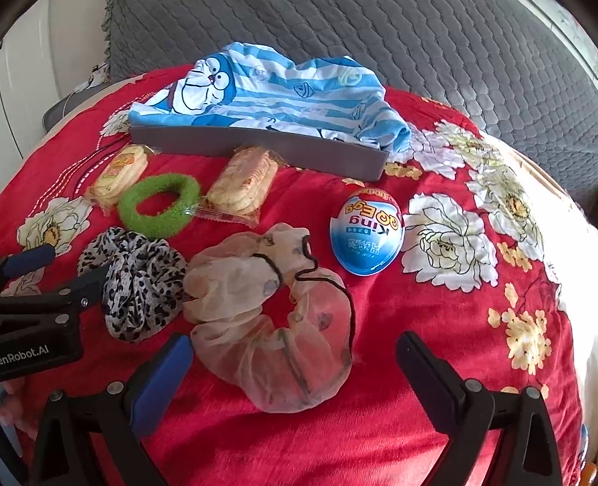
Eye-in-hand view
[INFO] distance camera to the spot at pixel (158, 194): 20 centimeters
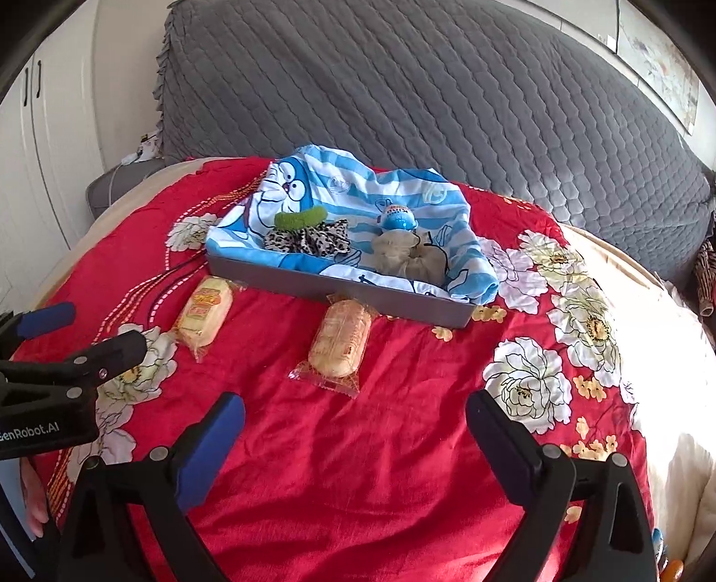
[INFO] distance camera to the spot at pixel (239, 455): 17 centimeters
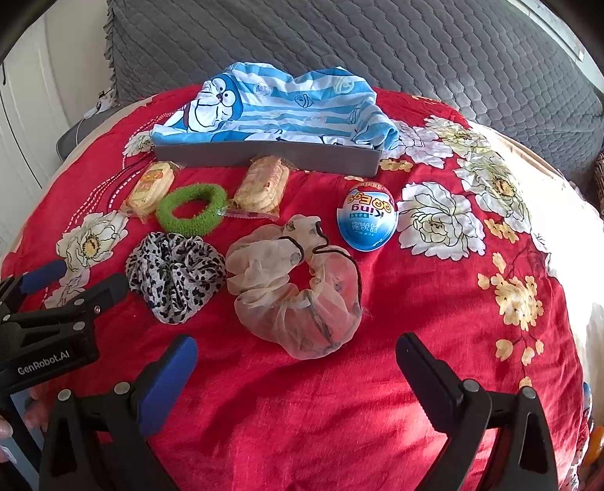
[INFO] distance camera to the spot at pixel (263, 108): 40 centimeters
